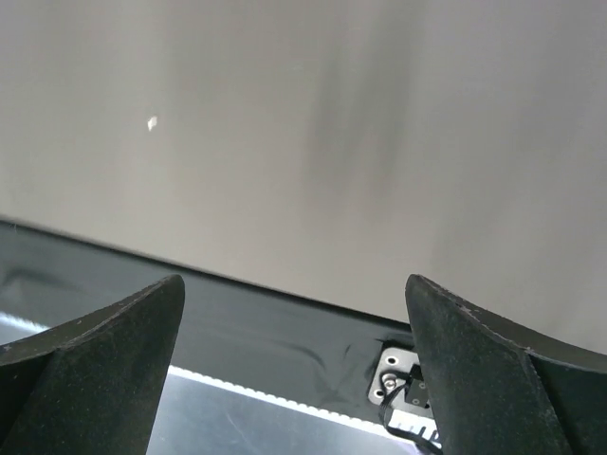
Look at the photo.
Question: distance from camera to the spot at 451,420 (inches)?
Answer: 4.2 inches

Question: Estimate the distance between the camera and the spot at 493,349. (in inches)
Answer: 3.3 inches

Question: I'm trying to figure out if the spot at 99,154 or the spot at 369,165 is closer to the camera. Which?
Answer: the spot at 369,165

Question: Let me know the depth of the spot at 365,45. (in inches)
Answer: 8.5 inches

Question: From the camera, how far is the spot at 245,45 (inches)?
Answer: 9.1 inches

Question: Let me know the depth of the spot at 148,22. (in inches)
Answer: 9.3 inches

Question: how far the spot at 99,154 from the spot at 365,45
(in inches)
Answer: 8.4 inches

